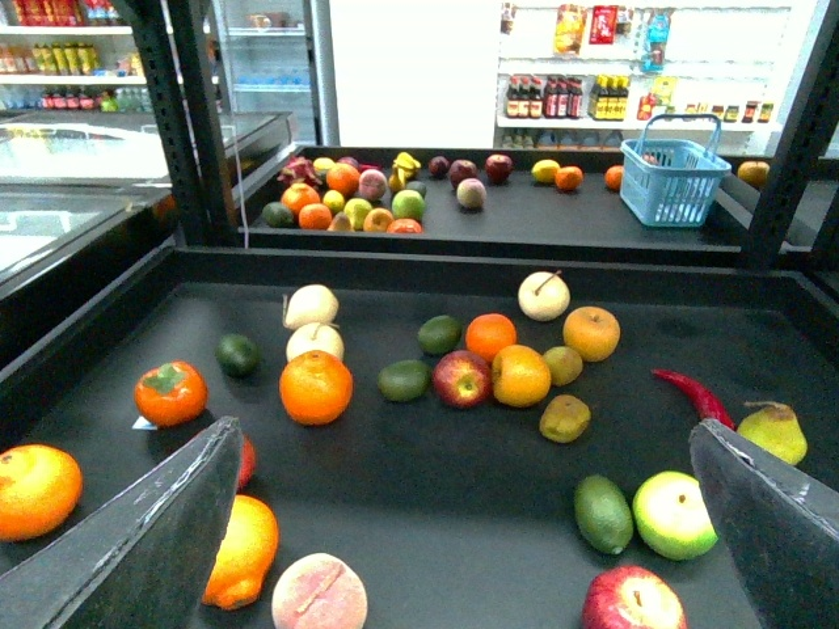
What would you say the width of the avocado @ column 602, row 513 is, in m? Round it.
0.06 m
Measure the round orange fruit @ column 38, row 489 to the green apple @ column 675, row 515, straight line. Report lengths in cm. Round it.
65 cm
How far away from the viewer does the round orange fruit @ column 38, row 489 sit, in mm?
533 mm
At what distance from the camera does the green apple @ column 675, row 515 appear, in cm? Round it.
52 cm
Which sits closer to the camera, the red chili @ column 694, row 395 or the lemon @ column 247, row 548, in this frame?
The lemon
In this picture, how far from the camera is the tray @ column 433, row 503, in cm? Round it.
60 cm
